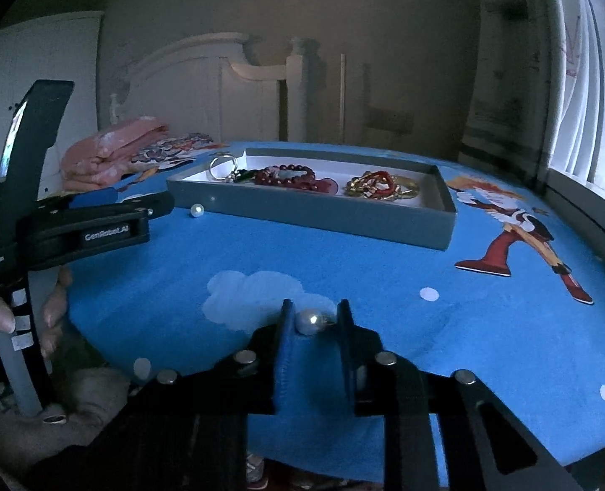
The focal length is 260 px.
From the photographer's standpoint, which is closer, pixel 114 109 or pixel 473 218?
pixel 473 218

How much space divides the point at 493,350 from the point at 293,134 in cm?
108.7

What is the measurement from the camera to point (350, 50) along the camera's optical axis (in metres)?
0.809

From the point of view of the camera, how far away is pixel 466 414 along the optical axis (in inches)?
1.82

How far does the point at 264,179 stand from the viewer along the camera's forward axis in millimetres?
307

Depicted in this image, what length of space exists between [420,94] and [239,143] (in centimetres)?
72.2

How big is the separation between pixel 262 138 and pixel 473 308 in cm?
114.4

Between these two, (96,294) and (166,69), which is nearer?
(96,294)

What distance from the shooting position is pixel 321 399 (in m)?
0.094

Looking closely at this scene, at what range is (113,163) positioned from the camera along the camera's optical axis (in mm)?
944

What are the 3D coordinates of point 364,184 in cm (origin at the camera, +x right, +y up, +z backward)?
(7.4, 7.2, -29.6)

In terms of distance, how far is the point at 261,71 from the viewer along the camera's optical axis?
37.15 inches

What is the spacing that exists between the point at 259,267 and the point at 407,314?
0.100 meters

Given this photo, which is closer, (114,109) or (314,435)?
(314,435)

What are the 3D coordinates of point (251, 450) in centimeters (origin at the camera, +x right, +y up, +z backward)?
(-2.0, -7.7, -7.3)

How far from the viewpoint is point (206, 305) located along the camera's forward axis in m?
0.143

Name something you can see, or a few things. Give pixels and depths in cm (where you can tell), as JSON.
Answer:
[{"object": "shallow grey box", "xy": [314, 214], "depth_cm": 21.3}, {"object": "pearl earring", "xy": [196, 211], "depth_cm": 24.3}, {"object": "dark red bead bracelet", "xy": [289, 177]}]

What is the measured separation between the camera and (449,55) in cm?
66.6
